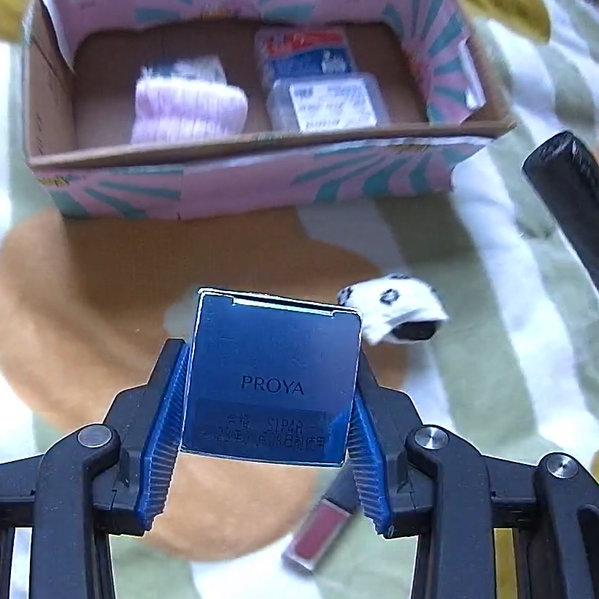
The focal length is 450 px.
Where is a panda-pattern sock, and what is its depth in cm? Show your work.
Position in the image: (391, 307)
Opposite edges: (385, 275), (402, 344)
Size in the image = sqrt((402 - 385)**2 + (344 - 275)**2) = 71 px
Real size ~ 4.7 cm
Depth = focal length * real size / size in the image = 450 * 4.7 / 71 = 29.8 cm
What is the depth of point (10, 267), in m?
0.270
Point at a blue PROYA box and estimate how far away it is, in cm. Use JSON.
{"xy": [271, 376], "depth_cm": 9.9}
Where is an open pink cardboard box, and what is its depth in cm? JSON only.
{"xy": [257, 177], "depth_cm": 28.6}
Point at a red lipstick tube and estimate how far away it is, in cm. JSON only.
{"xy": [322, 530], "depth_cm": 23.9}
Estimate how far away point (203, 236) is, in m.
0.313
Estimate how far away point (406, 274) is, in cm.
33.2
